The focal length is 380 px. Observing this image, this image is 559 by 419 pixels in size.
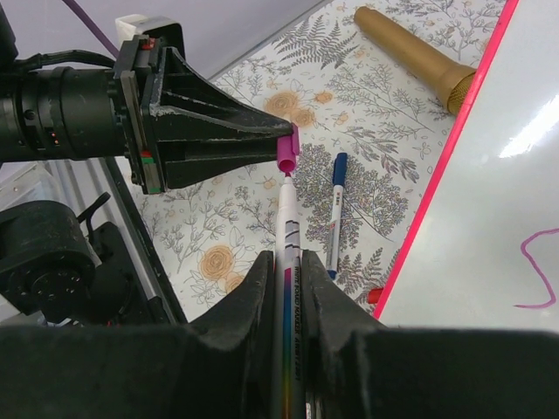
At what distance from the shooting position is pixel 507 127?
20.6 centimetres

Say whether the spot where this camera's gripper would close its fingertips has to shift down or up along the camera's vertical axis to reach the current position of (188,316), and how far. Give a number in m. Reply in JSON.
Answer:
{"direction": "down", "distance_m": 0.089}

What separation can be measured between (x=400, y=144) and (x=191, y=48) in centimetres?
38.2

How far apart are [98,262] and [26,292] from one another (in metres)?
0.06

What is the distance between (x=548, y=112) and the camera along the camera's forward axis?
0.19 meters

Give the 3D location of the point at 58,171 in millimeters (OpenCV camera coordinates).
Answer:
(-325, -56, 560)

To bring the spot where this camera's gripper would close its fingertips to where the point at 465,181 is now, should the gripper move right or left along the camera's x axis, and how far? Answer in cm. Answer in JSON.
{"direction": "right", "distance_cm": 11.0}

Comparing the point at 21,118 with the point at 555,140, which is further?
the point at 21,118

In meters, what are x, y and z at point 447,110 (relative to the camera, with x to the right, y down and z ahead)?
(0.174, -0.103, 0.386)

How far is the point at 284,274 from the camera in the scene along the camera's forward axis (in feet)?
0.41

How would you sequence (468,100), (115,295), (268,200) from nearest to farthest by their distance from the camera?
(468,100) → (115,295) → (268,200)

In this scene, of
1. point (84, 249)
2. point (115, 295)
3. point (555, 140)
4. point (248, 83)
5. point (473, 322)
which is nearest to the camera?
point (555, 140)

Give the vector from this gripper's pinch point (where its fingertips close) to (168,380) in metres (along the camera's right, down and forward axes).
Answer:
(-0.013, -0.005, -0.116)

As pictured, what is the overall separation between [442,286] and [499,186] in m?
0.08

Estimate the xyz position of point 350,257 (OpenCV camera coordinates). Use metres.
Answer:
(0.068, 0.047, 0.361)

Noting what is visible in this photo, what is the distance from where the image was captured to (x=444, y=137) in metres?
0.39

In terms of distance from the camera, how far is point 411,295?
266mm

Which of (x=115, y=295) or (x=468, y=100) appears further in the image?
(x=115, y=295)

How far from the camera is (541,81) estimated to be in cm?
19.1

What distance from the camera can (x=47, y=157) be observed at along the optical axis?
24.1 centimetres

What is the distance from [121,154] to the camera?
24.7 centimetres

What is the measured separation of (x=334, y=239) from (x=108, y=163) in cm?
35.3

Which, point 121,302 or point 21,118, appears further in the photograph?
point 121,302

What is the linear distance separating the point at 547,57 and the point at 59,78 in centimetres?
26.9

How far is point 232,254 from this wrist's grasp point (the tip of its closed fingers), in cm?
26.0

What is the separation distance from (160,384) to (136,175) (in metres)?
0.22

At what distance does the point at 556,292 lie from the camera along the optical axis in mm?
207
